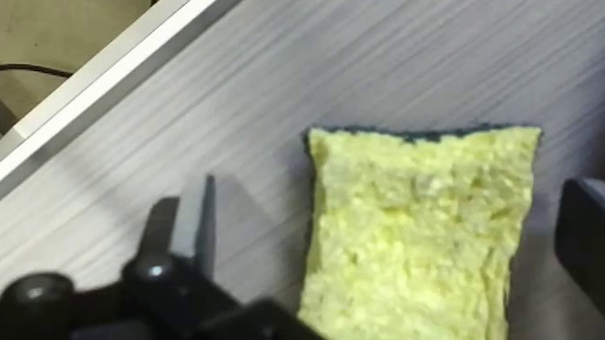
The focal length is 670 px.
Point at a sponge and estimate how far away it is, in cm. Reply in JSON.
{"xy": [422, 197], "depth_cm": 15.0}
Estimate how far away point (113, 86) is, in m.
0.158
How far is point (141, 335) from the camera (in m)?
0.114
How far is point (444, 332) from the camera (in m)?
0.147
